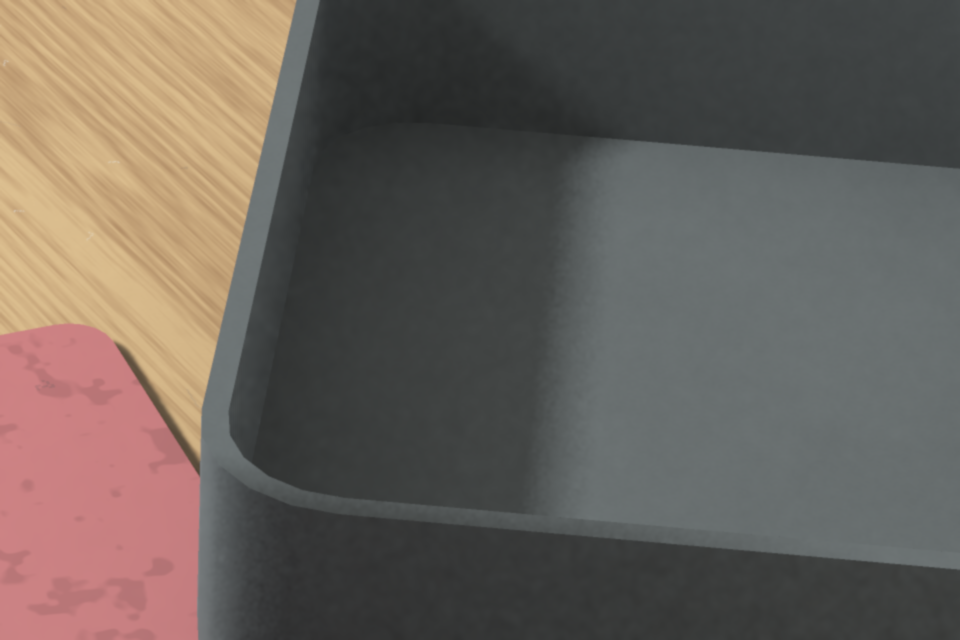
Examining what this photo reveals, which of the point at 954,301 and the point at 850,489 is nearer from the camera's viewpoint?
the point at 850,489

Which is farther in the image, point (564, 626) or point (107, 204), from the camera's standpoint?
point (107, 204)

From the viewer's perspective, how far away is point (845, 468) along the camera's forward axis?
71.6 centimetres

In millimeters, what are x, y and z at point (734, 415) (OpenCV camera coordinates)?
(47, 18, 728)

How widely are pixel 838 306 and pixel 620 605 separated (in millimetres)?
141

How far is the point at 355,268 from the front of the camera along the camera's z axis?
2.502 ft

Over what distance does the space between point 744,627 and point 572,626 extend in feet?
0.09

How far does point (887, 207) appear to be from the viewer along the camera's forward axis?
0.79 metres

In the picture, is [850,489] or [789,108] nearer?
[850,489]

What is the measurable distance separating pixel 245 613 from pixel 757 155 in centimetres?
20.0

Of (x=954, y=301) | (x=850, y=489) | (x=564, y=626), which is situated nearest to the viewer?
(x=564, y=626)

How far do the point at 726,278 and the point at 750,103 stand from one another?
0.05 m

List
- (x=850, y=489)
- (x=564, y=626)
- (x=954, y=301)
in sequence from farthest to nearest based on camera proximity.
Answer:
(x=954, y=301), (x=850, y=489), (x=564, y=626)

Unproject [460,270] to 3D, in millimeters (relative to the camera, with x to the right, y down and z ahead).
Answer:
(-4, -10, 764)

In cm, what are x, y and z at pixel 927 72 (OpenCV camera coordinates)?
(9.0, -4.9, 79.5)

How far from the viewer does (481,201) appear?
78.6 cm

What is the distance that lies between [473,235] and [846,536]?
11.4 cm

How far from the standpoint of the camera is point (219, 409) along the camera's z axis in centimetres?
65.3

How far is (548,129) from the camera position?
808 mm

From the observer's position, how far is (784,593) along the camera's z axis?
2.078 feet

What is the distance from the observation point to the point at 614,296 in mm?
760

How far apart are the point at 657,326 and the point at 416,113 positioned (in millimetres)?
85

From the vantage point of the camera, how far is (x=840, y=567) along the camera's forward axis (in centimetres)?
63.0
